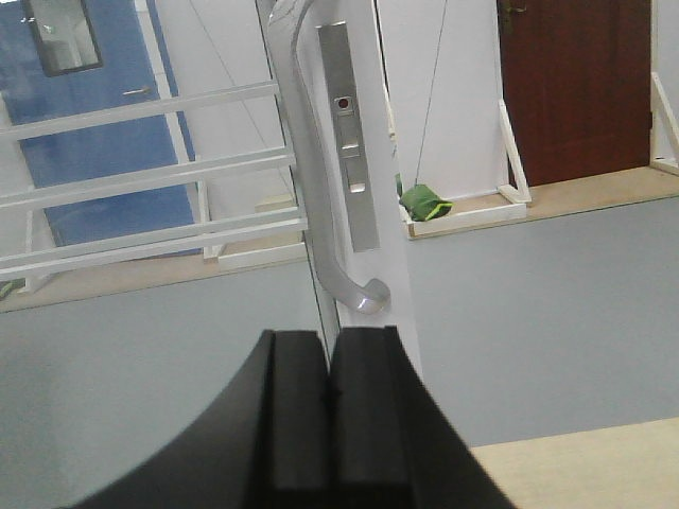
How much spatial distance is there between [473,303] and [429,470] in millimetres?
1990

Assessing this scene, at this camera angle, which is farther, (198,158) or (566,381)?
(566,381)

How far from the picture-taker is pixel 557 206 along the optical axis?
2.68 meters

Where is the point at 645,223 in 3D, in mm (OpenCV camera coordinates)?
(1408, -29, 2354)

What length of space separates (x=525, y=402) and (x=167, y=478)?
152.8 centimetres

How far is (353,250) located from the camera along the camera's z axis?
20.59 inches

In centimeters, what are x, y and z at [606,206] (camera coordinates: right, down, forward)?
(135.4, -11.4, 258.0)

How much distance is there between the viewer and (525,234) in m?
2.48

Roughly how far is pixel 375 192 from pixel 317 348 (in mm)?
411

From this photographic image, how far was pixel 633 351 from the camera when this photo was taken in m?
1.54

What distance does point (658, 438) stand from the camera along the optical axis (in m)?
1.20

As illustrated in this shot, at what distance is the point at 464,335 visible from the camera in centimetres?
178.1

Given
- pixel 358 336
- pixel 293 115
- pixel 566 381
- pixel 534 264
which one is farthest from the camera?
pixel 534 264

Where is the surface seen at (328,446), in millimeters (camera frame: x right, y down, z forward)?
(0, 33, 81)

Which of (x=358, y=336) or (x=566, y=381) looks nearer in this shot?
(x=358, y=336)

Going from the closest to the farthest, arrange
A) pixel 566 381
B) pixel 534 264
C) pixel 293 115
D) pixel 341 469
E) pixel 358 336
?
pixel 341 469 → pixel 358 336 → pixel 293 115 → pixel 566 381 → pixel 534 264

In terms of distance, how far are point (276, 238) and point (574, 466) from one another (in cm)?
100.6

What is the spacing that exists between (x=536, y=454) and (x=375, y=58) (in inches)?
43.12

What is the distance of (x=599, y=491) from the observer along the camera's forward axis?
1105mm

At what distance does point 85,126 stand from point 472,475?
1.722 ft

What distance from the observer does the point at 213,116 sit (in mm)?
563

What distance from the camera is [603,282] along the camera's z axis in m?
1.95

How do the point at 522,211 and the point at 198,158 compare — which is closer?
the point at 198,158
